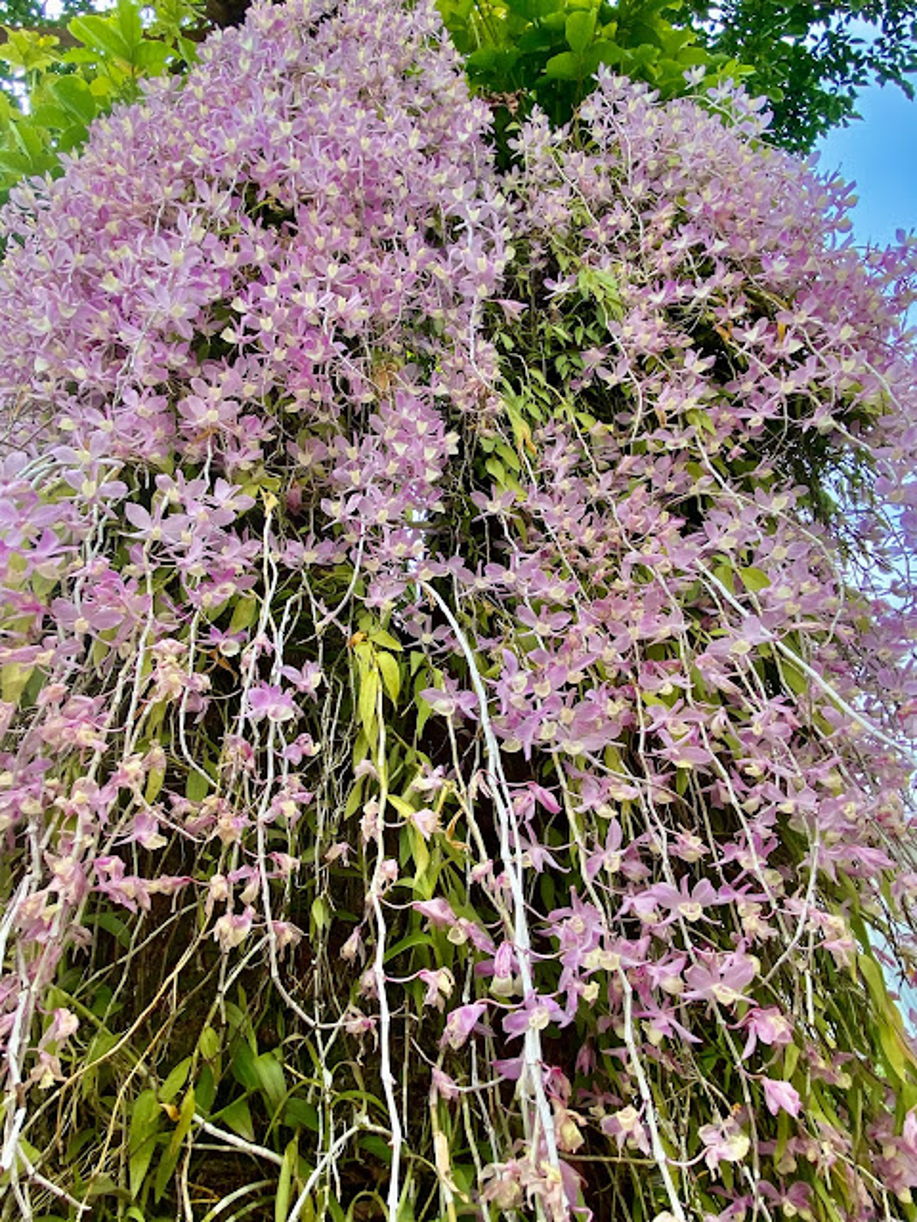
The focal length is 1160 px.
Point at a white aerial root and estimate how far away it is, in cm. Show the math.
Pixel: (518, 904)
Endpoints: (426, 583), (553, 1167)
Size in pixels = √((553 − 426)² + (1167 − 583)²) = 598 px
True size ≈ 50.0 cm
Depth = focal length × true size / size in pixels = 1160 × 50.0 / 598 = 97.0 cm
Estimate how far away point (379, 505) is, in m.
1.139
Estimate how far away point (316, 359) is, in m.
1.186
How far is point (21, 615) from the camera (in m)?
1.035
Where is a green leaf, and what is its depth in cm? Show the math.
Pixel: (174, 1144)
Endpoints: (155, 1198), (193, 1091)
Size in pixels = √((193 − 155)² + (1198 − 1091)²) = 114 px
True size ≈ 9.0 cm
Depth = focal length × true size / size in pixels = 1160 × 9.0 / 114 = 91.6 cm
